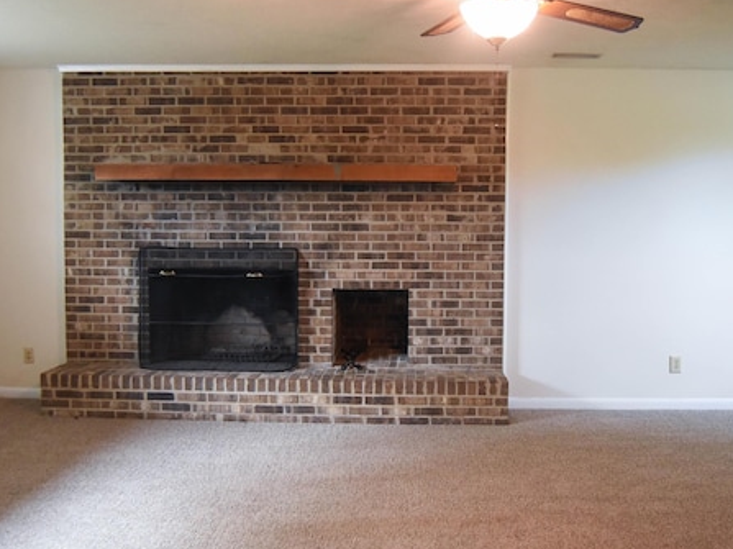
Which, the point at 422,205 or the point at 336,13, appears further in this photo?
the point at 422,205

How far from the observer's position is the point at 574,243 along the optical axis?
4394mm

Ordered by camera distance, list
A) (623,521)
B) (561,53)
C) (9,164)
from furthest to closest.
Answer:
1. (9,164)
2. (561,53)
3. (623,521)

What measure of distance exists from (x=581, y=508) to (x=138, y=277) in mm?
3148

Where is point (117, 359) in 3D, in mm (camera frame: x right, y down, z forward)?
(-1716, 585, 4588)

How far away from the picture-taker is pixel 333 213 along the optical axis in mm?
4408

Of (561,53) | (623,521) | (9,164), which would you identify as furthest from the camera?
(9,164)

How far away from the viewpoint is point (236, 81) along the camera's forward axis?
4.35m

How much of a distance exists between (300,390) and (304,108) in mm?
1848

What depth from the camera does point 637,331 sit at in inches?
174

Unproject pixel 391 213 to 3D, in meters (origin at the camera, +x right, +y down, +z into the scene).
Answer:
(0.17, -0.41, 4.39)

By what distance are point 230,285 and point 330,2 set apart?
2191 mm

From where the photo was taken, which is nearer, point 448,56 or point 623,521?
point 623,521

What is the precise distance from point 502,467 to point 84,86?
363 centimetres

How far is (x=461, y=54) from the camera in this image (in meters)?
3.96

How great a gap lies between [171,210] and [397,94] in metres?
1.72

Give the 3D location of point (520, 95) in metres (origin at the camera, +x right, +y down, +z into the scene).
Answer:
(1.04, -1.20, 4.33)

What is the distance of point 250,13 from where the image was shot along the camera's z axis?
3086mm

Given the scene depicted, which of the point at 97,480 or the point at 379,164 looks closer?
the point at 97,480

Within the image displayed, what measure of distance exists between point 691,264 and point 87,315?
13.6 ft

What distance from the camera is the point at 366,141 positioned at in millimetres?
4349

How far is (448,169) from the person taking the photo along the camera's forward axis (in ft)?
13.6

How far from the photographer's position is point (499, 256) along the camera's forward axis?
4.39 metres
